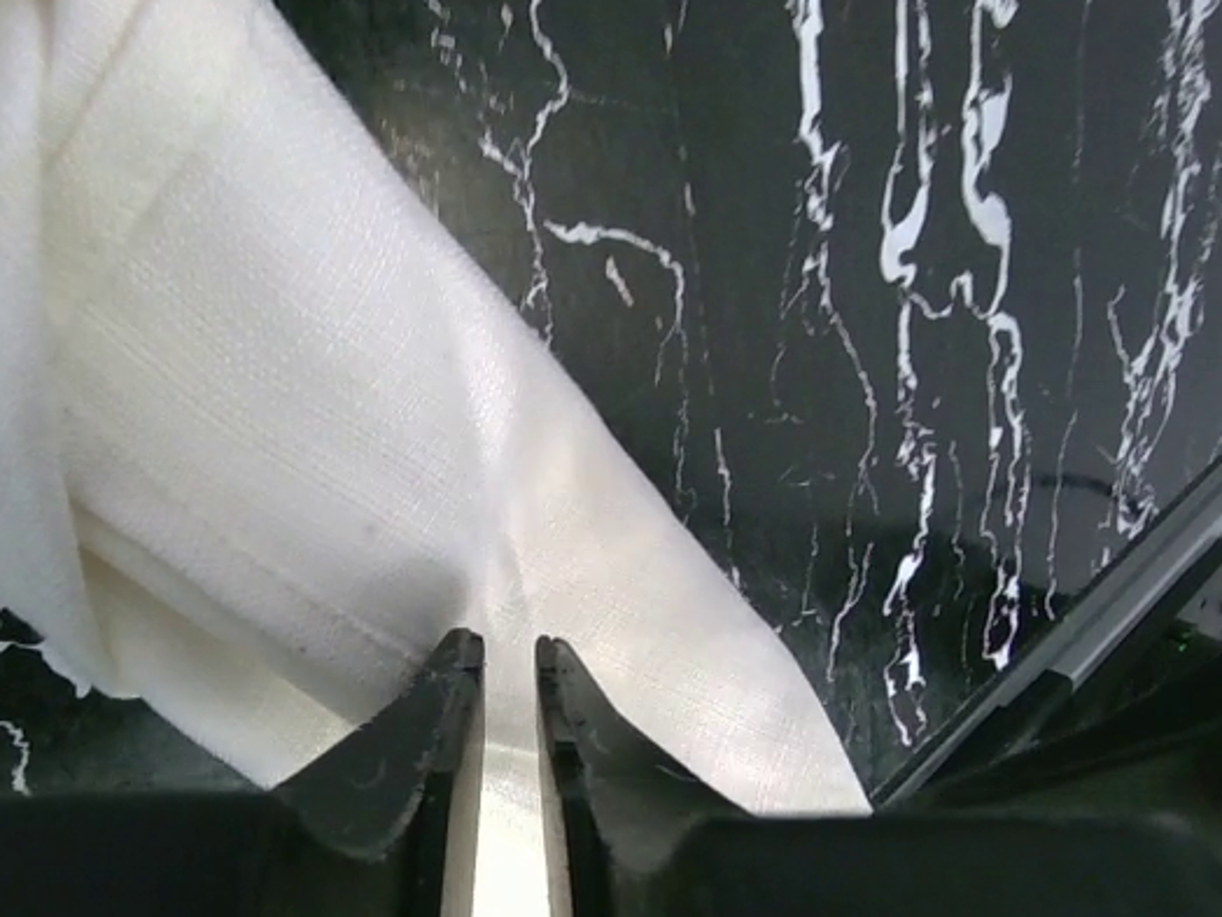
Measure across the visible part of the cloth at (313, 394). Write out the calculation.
True span ~ 7.6 cm
Endpoints: (30, 621), (474, 266)
Apparent span = sqrt((474 - 30)**2 + (621 - 266)**2) = 568 px
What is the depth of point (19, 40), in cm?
8.8
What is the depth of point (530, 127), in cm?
16.0
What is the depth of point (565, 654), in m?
0.134
